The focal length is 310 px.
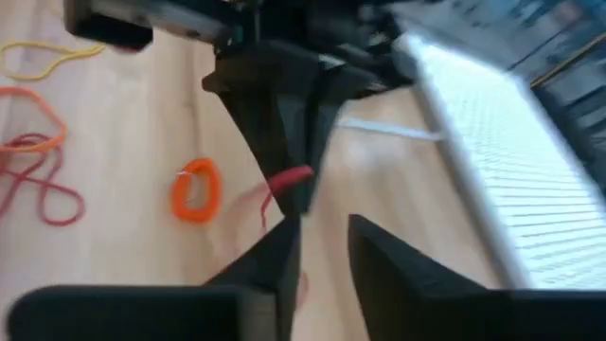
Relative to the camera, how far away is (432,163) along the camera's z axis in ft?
1.51

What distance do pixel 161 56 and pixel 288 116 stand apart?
0.25 metres

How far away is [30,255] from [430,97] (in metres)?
0.32

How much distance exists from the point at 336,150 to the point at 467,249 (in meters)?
0.22

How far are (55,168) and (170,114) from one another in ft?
0.34

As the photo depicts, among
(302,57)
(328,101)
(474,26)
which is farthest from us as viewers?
(474,26)

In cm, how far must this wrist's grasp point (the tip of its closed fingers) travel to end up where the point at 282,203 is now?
4.3

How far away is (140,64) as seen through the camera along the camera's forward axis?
301mm

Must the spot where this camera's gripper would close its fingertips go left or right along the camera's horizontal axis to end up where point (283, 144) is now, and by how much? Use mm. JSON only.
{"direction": "left", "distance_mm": 18}

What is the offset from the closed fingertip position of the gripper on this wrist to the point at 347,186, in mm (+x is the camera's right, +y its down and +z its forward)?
(43, -2, 246)

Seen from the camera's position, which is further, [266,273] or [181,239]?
[181,239]

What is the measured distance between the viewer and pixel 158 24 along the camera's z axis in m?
0.12

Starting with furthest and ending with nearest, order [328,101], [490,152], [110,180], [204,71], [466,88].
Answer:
[204,71] → [466,88] → [490,152] → [110,180] → [328,101]

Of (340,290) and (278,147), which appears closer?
(278,147)

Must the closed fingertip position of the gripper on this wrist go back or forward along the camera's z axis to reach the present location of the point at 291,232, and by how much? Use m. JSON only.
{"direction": "back", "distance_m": 0.022}

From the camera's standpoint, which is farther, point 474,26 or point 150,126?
point 474,26

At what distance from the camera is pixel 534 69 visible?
11.127 ft

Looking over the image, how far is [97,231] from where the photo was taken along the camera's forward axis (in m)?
0.22

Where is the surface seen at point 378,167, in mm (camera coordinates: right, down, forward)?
(101, -6, 399)

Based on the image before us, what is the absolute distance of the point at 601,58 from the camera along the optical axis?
2282 mm

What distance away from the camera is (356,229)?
0.304 feet

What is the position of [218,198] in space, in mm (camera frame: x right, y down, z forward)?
(-71, 23, 267)

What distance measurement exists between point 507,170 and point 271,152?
0.727ft

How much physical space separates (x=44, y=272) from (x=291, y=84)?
19.7 centimetres

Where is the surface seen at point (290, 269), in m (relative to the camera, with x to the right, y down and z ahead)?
(-0.002, 0.023, 0.074)

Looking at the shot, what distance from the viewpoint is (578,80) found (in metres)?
2.39

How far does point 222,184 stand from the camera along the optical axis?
0.922 feet
